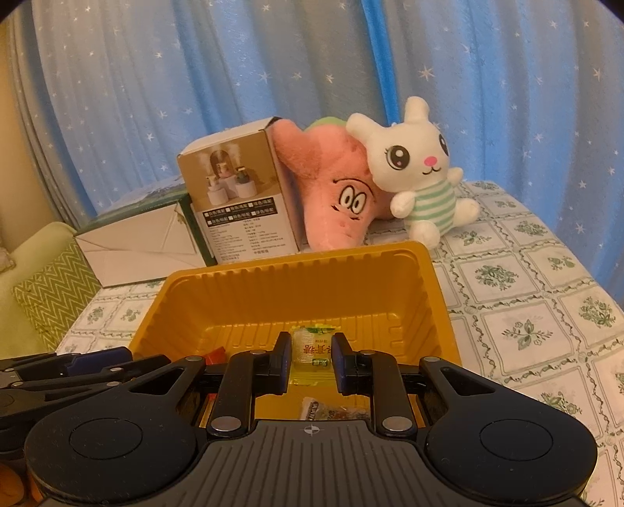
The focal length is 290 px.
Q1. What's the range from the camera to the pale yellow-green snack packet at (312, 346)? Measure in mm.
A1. roughly 132 millimetres

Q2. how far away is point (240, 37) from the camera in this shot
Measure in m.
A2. roughly 0.471 metres

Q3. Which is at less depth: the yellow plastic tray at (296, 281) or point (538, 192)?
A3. the yellow plastic tray at (296, 281)

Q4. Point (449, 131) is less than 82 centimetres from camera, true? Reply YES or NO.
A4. YES

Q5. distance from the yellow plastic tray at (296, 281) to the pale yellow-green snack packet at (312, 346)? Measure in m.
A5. roughly 0.148 metres

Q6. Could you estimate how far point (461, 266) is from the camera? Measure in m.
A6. roughly 0.313 metres

